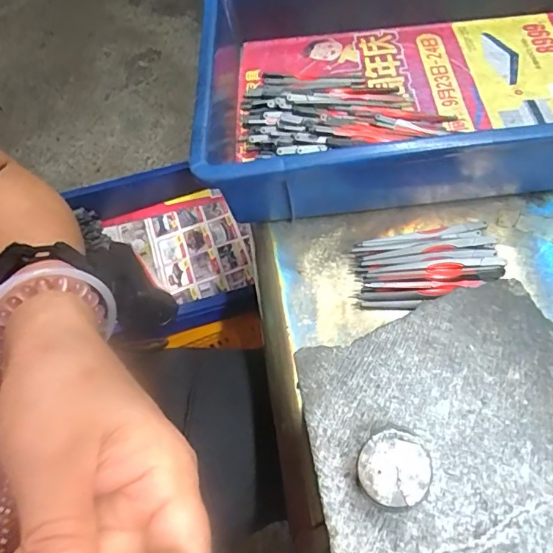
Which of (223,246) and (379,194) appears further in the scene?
(223,246)

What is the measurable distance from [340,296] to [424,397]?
12.7cm

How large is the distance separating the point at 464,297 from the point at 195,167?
20.9 centimetres

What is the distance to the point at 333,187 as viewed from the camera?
0.367 meters

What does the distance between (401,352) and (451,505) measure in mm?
82

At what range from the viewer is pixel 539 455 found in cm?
20.9

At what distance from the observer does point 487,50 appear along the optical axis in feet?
1.601

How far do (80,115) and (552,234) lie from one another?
1.490 meters

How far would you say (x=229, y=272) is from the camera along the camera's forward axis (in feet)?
2.394

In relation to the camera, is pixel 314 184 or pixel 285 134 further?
pixel 285 134

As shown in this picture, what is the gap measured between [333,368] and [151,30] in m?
1.827

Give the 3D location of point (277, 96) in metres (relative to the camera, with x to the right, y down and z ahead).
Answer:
(0.005, -0.173, 0.459)

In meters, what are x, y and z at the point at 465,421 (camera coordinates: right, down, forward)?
(0.099, 0.076, 0.226)

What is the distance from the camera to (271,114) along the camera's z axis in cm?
43.9

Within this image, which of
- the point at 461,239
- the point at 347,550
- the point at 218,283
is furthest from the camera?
the point at 218,283

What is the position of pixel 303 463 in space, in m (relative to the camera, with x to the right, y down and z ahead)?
(0.019, 0.120, 0.290)

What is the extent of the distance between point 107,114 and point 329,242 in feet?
4.353

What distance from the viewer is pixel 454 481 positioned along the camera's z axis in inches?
8.34

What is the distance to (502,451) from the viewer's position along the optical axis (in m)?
0.214

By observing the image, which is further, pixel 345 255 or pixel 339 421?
pixel 345 255

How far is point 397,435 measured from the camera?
21.0cm

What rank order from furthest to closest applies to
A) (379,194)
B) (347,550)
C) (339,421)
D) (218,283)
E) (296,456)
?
(218,283) > (379,194) > (296,456) > (339,421) > (347,550)

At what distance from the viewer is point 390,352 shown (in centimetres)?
25.6
